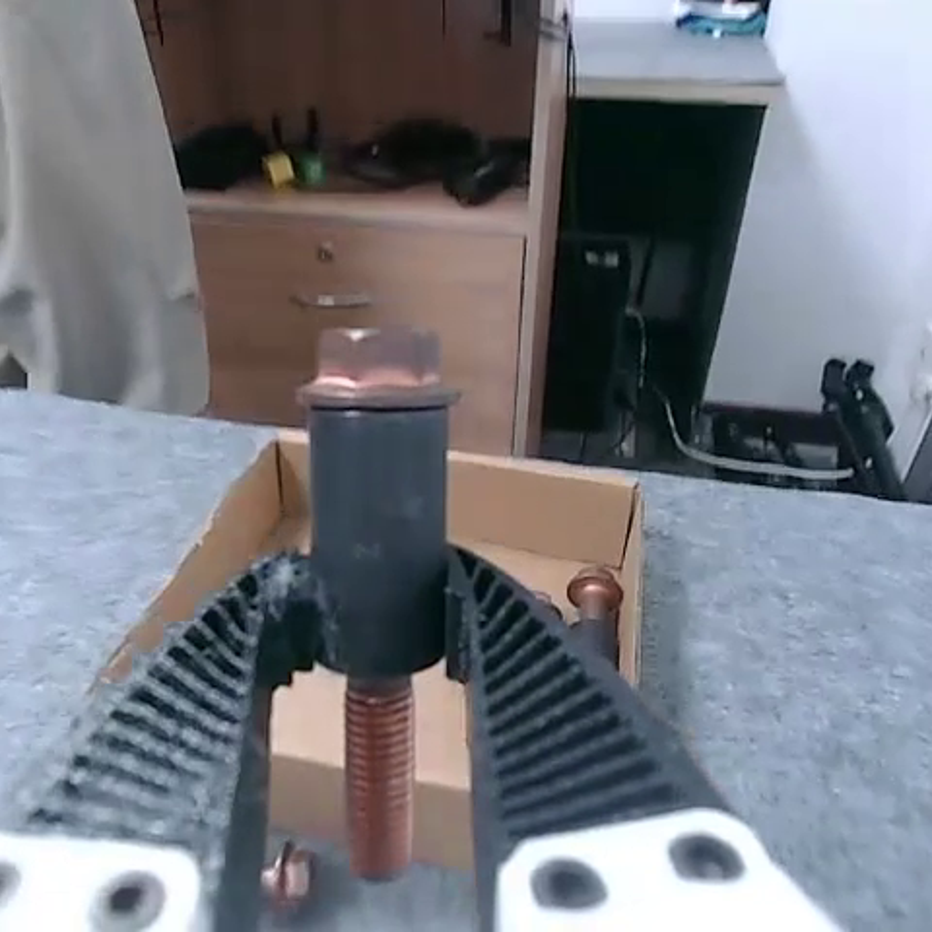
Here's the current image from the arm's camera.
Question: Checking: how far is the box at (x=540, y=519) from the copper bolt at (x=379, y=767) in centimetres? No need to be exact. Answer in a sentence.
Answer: Going straight from the box at (x=540, y=519) to the copper bolt at (x=379, y=767) covers 24 cm.

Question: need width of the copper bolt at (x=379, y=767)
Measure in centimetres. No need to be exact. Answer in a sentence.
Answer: The copper bolt at (x=379, y=767) measures 1 cm across.

